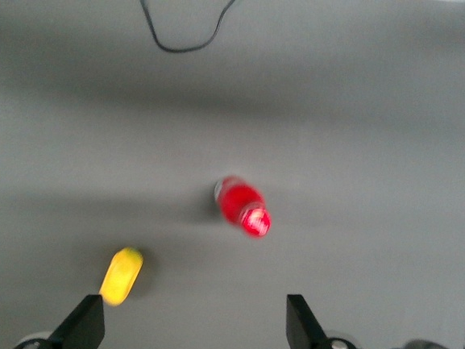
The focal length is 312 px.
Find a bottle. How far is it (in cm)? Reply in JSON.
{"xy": [242, 206], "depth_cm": 31.7}
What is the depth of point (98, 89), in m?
0.43
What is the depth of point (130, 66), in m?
0.43
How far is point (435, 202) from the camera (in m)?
0.50
